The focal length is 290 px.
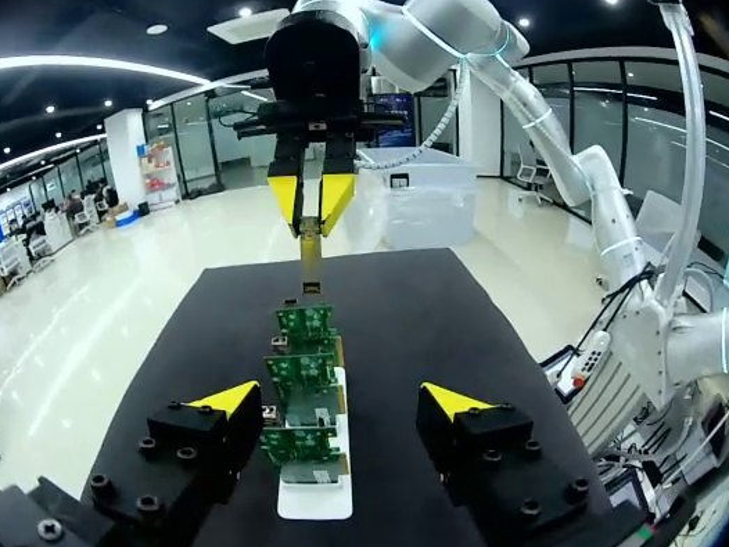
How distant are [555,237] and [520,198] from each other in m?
1.71

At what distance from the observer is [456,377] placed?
0.40 m

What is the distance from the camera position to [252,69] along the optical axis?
170.71 inches

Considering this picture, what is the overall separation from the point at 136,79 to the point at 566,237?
22.911 ft

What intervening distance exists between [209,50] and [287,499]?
521.4 cm

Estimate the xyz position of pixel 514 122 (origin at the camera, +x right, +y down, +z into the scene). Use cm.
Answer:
(287.3, -284.4, 444.9)

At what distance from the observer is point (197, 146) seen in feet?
15.66

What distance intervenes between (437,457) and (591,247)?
12.558 ft

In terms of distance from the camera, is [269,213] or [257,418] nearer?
[257,418]

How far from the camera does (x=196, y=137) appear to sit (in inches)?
185.60

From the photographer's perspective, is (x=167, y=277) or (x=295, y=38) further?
(x=167, y=277)

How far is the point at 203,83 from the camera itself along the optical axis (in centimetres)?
427.6

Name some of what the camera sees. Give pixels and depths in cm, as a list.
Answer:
- boards (305, 406): 28.0 cm
- module (313, 261): 18.9 cm

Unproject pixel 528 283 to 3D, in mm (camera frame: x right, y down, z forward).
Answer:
(1341, 73, 2112)

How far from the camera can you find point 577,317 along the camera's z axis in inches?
66.43

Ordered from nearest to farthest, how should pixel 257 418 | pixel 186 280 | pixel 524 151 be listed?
pixel 257 418
pixel 186 280
pixel 524 151

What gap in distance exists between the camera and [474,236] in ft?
9.75

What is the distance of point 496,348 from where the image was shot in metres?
0.45
